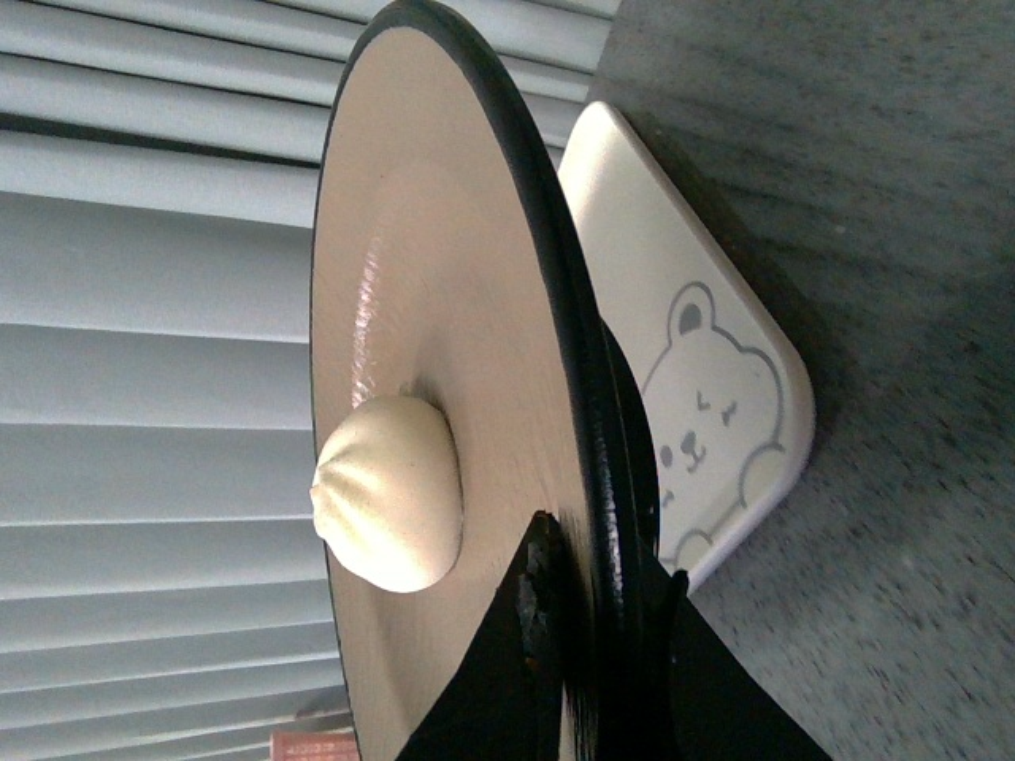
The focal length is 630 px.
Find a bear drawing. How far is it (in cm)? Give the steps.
Pixel: (709, 389)
Edges: (701, 285), (726, 523)
Size in pixels = √((726 - 701)² + (523 - 285)²) = 239 px
True size ≈ 9.5 cm
Distance = focal length · true size / size in pixels = 630 · 9.5 / 239 = 25.0 cm
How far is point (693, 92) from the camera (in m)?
0.277
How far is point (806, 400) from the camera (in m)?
0.200
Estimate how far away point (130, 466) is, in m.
0.620
